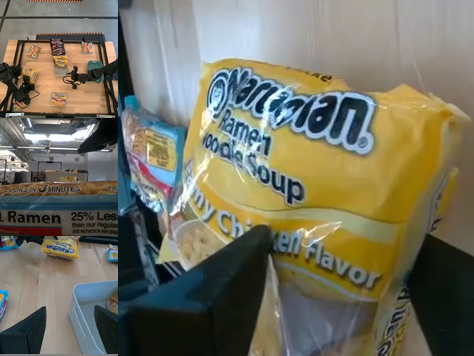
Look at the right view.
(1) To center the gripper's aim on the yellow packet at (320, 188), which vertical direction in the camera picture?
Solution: up
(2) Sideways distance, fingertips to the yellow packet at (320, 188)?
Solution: 0.6 cm to the left
